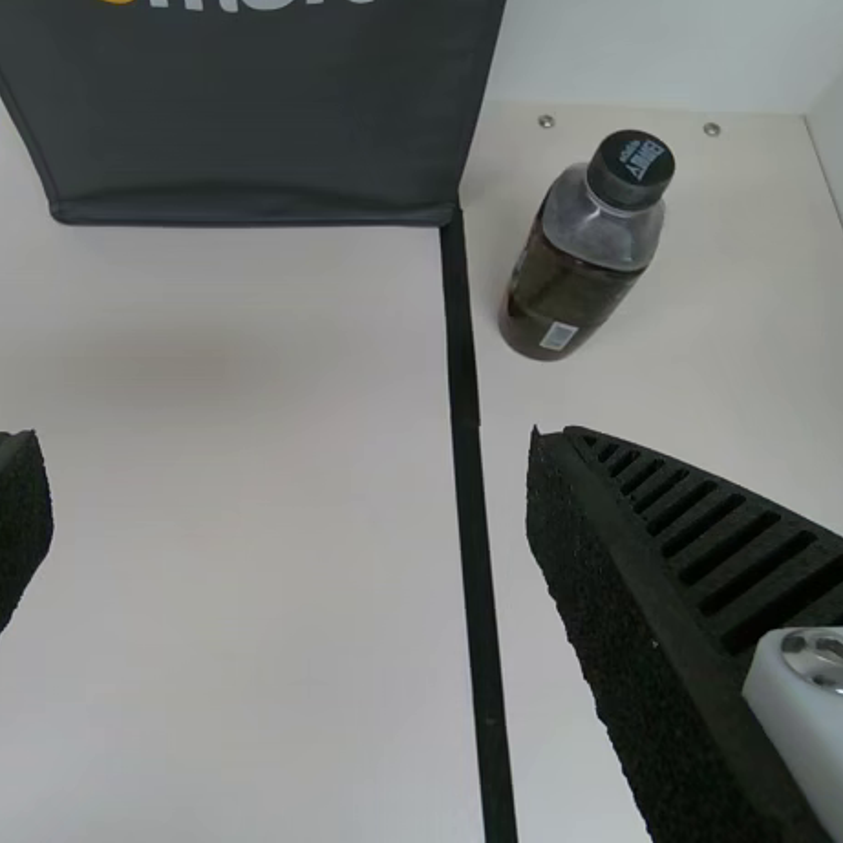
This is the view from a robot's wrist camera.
**Question:** Which is the more distant of the dark bag and the cap? Tell me briefly.
**Answer:** That would be the dark bag.

**Question:** Distance of the bottle from the lens (inches)? Tell me briefly.
**Answer:** Close to 15.0 inches.

**Question:** Would the bottle go between two walls 3.3 inches apart?
**Answer:** Yes.

**Question:** Not the length, the width: how wide is the cap (inches)? Tell me briefly.
**Answer:** It's about 1.5 inches across.

